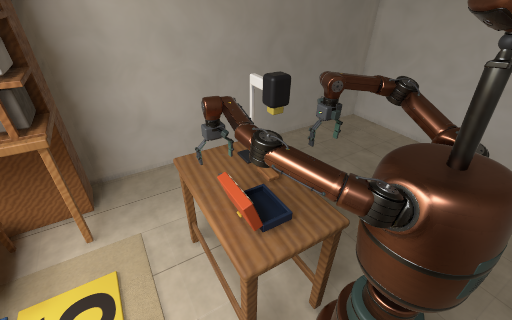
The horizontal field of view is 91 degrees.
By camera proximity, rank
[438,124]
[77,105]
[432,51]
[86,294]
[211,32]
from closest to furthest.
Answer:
[438,124]
[86,294]
[77,105]
[211,32]
[432,51]

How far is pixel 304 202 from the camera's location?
1329mm

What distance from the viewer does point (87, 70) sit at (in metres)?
2.199

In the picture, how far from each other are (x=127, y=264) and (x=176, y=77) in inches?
70.79

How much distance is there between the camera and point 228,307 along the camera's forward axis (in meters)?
1.646

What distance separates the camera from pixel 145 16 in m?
2.231

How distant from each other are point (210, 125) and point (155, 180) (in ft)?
6.452

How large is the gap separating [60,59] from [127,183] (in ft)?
4.196

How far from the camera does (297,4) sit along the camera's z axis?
2928 mm

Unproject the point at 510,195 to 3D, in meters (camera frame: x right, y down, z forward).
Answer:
(0.630, 0.088, 0.624)

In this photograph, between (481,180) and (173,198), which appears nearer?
(481,180)

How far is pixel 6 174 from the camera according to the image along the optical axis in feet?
6.154

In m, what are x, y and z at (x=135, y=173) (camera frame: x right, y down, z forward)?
(-1.375, 0.154, 2.875)

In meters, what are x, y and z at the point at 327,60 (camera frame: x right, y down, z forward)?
(1.013, -1.410, 3.570)

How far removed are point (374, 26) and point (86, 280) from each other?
14.812 ft

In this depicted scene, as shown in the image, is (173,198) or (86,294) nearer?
(86,294)

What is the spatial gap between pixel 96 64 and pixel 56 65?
28.5 centimetres

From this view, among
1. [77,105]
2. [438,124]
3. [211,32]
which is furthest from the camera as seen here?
[211,32]

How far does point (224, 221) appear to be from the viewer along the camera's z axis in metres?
1.208

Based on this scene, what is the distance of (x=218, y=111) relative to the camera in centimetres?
104.2

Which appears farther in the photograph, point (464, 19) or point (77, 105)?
point (464, 19)

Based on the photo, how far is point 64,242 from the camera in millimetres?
2060

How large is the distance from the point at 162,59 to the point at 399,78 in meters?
2.157
